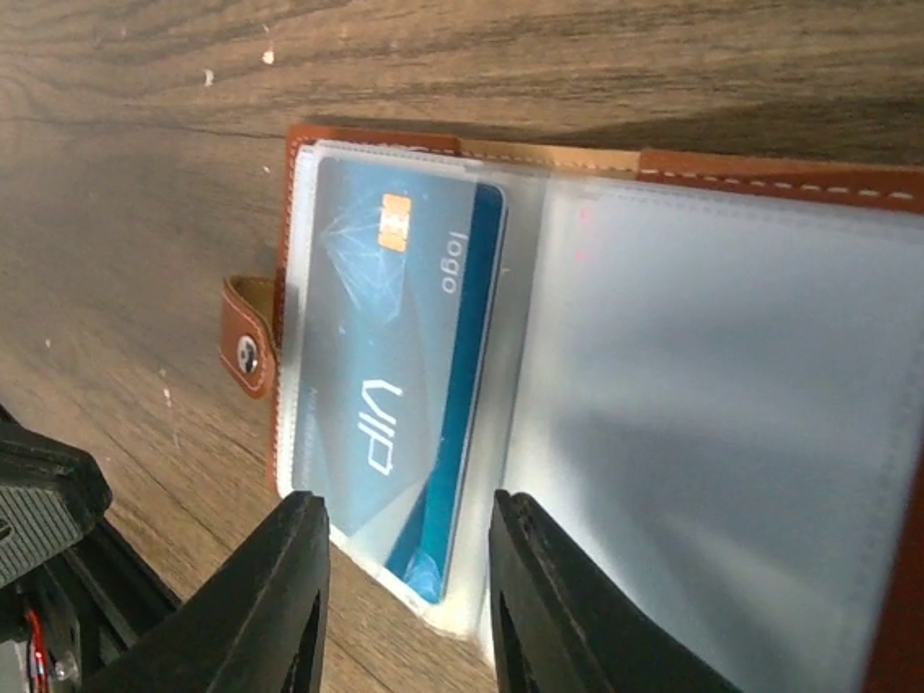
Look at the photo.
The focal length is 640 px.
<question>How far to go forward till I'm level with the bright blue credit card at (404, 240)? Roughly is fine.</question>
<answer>2 inches</answer>
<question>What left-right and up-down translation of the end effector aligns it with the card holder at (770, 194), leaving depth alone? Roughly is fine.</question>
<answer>right by 2 inches, up by 2 inches</answer>
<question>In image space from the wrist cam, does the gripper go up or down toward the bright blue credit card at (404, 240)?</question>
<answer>up</answer>
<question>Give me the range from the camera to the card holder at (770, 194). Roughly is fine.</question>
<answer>3 inches</answer>
